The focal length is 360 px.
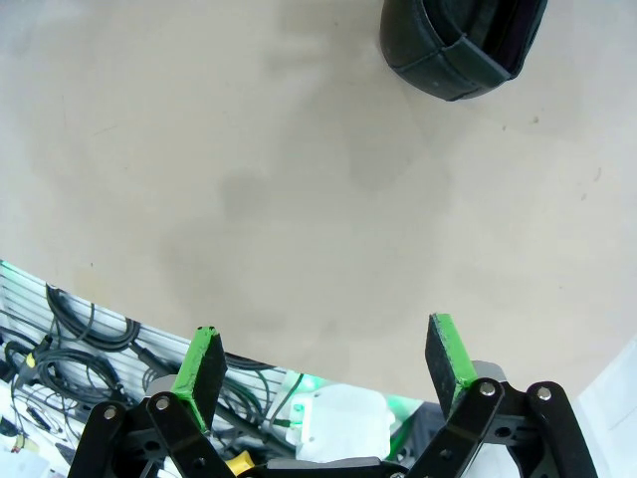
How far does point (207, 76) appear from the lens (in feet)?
0.68

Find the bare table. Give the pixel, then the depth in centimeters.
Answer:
[250, 179], 24.4 centimeters

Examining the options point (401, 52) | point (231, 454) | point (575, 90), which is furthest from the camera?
point (231, 454)

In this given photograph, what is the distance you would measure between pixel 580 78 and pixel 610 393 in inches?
14.52

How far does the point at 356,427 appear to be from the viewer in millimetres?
503

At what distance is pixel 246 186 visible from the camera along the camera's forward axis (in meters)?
0.25

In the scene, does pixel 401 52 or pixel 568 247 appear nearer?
pixel 401 52

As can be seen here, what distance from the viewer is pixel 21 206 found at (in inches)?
10.25

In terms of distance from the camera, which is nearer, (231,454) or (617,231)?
(617,231)

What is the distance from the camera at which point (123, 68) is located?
202 mm

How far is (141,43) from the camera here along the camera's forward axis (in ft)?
0.64

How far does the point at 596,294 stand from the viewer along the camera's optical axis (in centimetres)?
28.3

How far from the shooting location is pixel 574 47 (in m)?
0.18

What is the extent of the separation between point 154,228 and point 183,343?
331 millimetres

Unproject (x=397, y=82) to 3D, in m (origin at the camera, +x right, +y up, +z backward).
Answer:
(0.048, 0.103, -0.206)

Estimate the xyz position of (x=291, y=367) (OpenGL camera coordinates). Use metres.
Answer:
(-0.028, -0.116, -0.341)

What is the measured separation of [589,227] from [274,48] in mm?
282

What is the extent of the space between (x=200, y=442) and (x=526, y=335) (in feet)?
1.09
